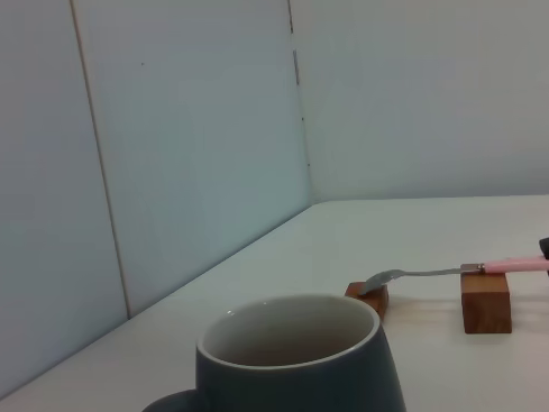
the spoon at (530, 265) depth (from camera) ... 19in
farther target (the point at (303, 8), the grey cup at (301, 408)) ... The point at (303, 8)
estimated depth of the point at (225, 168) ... 28in
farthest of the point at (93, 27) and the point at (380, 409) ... The point at (93, 27)
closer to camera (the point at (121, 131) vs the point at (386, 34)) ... The point at (121, 131)
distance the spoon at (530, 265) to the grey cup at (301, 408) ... 11in
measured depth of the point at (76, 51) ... 21in
